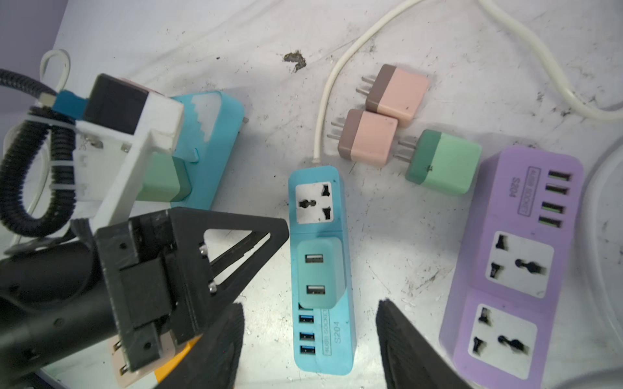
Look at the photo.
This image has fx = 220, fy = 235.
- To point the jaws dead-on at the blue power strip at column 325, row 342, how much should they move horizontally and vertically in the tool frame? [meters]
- 0.016 m to the right, 0.096 m down.
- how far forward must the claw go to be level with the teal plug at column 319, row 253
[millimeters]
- 48 mm.
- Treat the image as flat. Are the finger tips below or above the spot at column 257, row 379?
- Above.
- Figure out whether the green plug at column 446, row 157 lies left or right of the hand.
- Right.
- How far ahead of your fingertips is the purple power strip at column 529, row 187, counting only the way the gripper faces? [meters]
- 0.076 m.
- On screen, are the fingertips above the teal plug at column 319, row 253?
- No.
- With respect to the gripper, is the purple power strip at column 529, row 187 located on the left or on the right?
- Right.
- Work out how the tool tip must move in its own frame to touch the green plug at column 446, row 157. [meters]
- 0.114 m to the right, 0.029 m up, 0.106 m forward.
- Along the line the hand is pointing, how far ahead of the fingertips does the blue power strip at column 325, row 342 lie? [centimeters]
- 4.4 cm.
